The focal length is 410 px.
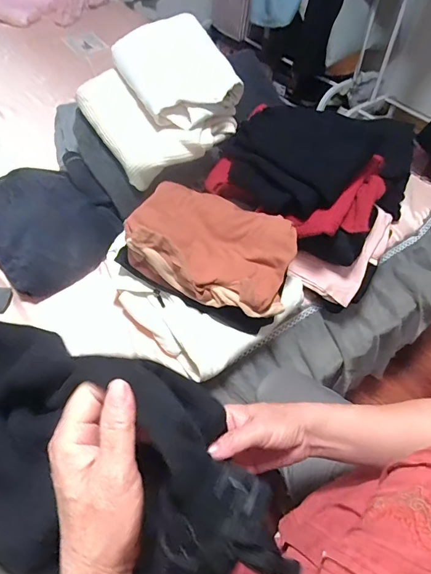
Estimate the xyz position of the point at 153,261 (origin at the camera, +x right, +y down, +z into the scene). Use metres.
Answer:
(-0.102, -0.041, 0.660)

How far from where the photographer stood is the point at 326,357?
828 millimetres

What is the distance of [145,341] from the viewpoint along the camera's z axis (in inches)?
28.62

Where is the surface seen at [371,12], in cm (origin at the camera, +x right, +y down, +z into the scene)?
(64.1, -113.0, 171.4)

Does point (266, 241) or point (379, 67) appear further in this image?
point (379, 67)

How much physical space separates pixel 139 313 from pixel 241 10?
6.748 ft

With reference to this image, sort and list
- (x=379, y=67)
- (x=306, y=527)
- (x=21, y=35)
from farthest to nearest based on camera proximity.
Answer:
(x=379, y=67)
(x=21, y=35)
(x=306, y=527)

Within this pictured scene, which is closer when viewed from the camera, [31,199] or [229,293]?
[229,293]

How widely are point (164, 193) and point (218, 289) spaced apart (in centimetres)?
20.5

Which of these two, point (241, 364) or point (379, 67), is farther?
point (379, 67)

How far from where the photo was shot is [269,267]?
2.303 ft

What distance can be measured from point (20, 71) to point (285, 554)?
1.552 metres

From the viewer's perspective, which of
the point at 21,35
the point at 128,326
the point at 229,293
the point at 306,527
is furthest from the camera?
the point at 21,35

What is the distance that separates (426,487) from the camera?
0.914 ft

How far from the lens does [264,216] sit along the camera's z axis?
0.732 metres

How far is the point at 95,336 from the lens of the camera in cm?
73.1

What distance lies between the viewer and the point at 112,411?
10.13 inches

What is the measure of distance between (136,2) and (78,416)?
2508 mm

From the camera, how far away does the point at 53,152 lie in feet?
3.526

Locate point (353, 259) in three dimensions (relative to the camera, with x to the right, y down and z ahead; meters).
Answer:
(0.258, -0.051, 0.774)

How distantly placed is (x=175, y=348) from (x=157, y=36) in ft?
2.077

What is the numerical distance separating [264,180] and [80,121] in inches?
18.14

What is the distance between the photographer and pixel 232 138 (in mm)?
803
